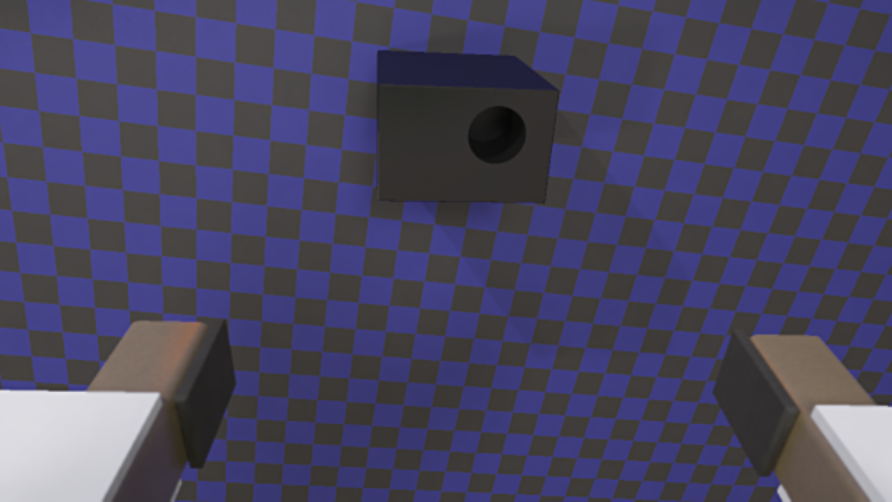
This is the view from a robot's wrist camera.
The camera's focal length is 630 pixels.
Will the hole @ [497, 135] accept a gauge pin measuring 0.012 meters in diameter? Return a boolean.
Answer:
True
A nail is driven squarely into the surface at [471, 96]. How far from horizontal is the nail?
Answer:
89°.
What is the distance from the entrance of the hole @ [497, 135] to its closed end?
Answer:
0.030 meters.
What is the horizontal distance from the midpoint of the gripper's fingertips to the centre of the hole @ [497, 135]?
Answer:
0.026 meters.
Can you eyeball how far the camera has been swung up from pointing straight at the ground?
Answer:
26°.
